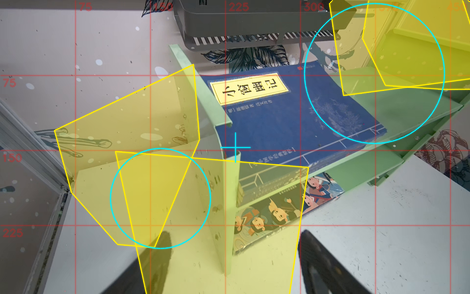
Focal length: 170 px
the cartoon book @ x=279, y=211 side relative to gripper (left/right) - Right.
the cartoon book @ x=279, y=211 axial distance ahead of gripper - 14.2cm.
